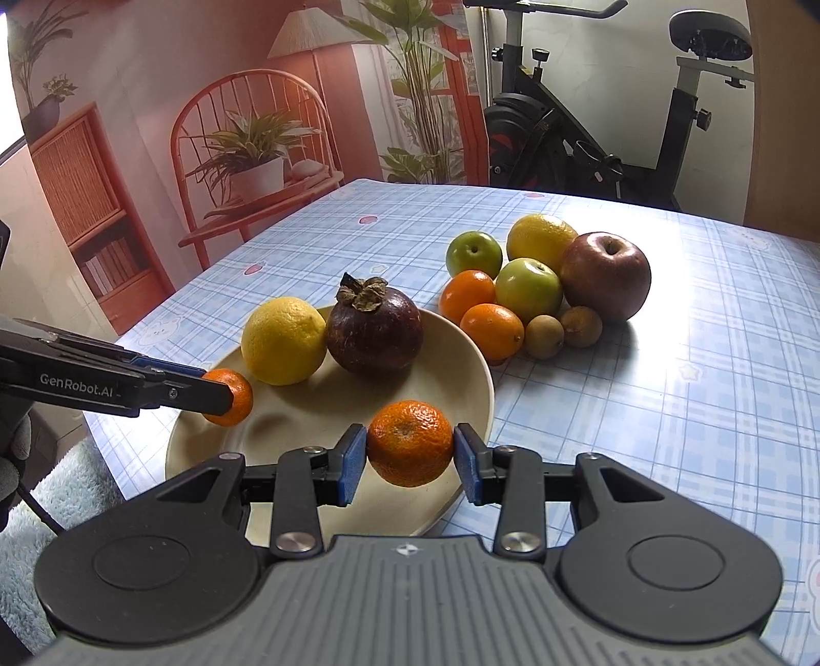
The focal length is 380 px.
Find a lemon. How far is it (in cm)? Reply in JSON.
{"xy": [283, 336], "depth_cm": 22.0}
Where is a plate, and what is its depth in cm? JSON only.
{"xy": [448, 375], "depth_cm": 22.3}
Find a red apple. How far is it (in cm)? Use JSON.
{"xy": [605, 271], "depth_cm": 21.0}
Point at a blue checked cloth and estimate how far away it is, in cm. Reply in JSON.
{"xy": [701, 396], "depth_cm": 17.4}
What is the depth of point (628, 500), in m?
0.068
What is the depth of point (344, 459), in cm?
10.0
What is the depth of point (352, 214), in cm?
51.6
